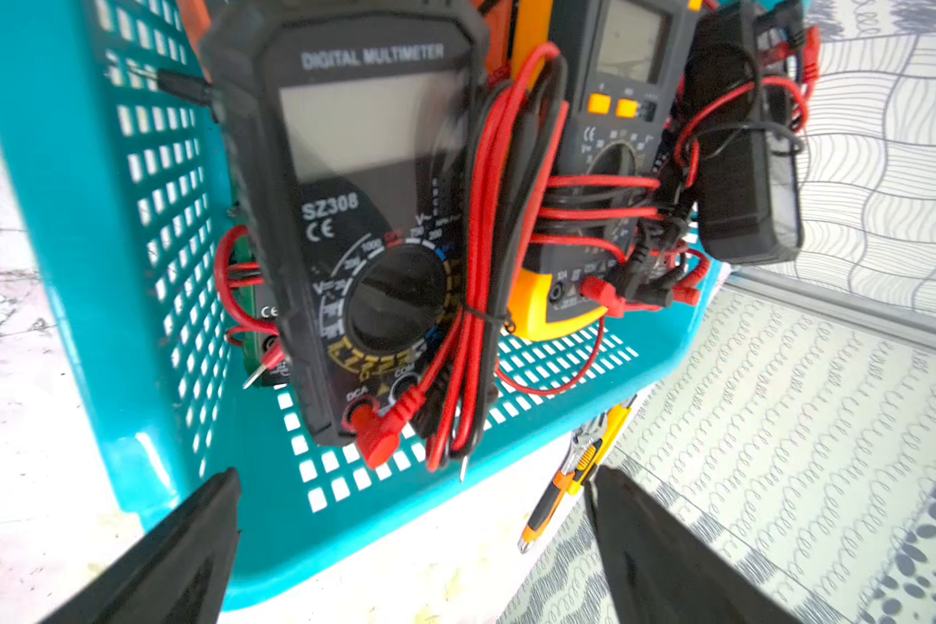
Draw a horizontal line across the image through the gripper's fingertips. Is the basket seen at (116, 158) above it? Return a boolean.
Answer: True
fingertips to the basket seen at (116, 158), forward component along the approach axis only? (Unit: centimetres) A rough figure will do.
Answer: About 2 cm
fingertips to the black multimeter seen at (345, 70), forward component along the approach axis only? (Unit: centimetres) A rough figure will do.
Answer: About 3 cm
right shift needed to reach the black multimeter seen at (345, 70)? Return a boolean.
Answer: False
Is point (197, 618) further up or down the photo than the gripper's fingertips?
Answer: Down
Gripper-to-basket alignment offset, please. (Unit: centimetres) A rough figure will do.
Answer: Left by 6 cm, up by 7 cm
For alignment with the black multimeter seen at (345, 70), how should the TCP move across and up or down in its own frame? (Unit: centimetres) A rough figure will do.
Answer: Left by 2 cm, up by 9 cm
